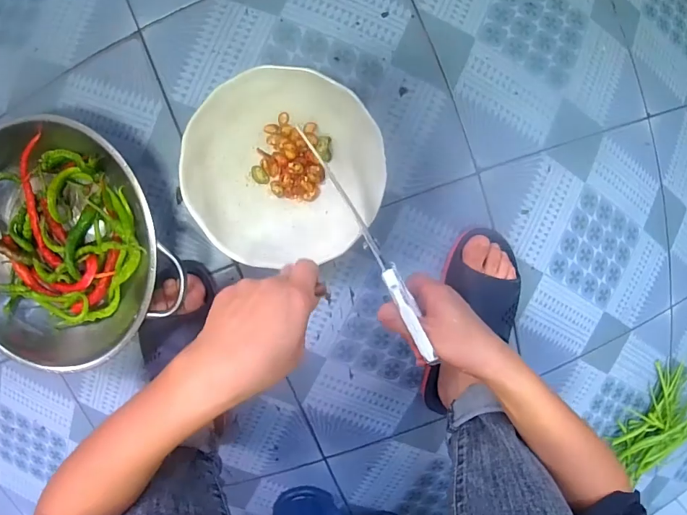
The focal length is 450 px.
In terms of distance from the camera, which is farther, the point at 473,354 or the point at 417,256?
the point at 417,256

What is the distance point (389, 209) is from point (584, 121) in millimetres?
300

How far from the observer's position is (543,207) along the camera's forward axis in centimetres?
53.2

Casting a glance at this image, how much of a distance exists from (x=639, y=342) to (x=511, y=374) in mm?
439

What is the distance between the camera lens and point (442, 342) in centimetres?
36.5

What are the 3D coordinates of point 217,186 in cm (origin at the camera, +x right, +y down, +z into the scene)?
(-13.0, -7.5, 44.7)

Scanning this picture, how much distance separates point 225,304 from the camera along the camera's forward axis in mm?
316

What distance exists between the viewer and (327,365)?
55.3 centimetres

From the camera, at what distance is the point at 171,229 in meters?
0.49

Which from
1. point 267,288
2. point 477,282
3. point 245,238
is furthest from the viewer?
point 477,282

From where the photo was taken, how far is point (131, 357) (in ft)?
1.73

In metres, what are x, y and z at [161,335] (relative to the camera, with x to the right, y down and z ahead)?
(-0.210, 0.089, 0.480)

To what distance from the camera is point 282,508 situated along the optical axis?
594 mm

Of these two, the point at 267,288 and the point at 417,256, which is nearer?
the point at 267,288

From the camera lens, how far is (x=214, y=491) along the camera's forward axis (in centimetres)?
34.1

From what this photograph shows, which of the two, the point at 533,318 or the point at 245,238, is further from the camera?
the point at 533,318

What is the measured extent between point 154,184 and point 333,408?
1.197 feet

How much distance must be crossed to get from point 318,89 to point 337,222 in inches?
5.41

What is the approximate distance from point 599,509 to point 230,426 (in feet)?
1.52

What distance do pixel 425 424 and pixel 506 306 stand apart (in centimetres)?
20.9

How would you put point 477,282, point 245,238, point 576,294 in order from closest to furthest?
point 245,238 < point 477,282 < point 576,294

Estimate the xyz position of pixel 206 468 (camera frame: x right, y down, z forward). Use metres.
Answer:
(-0.126, 0.198, 0.371)

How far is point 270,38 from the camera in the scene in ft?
1.49
